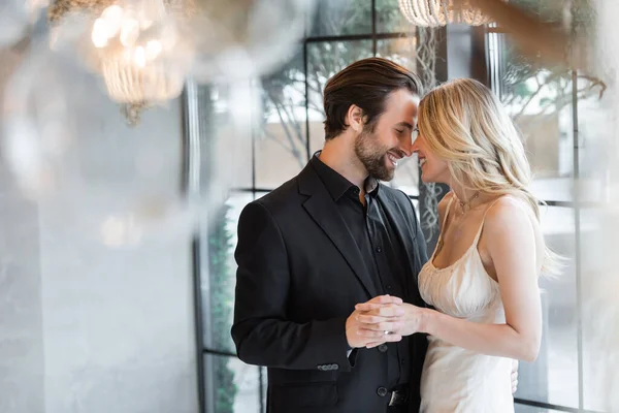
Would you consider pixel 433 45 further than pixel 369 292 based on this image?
Yes

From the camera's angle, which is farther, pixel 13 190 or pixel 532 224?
pixel 13 190

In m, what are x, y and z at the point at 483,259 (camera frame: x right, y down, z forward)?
(0.44, 0.14, 2.09)

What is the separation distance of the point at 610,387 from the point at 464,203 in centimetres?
133

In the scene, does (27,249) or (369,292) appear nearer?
(369,292)

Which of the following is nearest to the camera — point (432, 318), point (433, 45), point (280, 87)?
point (432, 318)

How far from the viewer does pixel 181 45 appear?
14.8 ft

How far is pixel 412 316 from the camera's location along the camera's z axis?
6.49 feet

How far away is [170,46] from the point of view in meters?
4.46

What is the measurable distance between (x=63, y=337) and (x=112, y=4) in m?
1.67

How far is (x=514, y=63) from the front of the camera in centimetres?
335

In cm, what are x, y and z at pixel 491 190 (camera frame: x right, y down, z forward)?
(46, -4, 207)

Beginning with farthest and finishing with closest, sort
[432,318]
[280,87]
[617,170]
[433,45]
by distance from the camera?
[280,87], [433,45], [617,170], [432,318]

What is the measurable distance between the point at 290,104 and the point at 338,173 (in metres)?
2.16

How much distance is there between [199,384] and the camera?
4801 millimetres

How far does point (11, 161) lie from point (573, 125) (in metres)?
2.42

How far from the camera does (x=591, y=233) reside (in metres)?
3.12

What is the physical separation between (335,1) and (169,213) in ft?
4.84

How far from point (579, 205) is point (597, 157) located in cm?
20

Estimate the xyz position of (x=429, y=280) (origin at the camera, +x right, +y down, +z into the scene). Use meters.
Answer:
(0.32, 0.20, 2.21)

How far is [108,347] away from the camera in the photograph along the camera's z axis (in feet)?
13.9

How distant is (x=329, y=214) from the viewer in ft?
7.33

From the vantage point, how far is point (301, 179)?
7.52ft
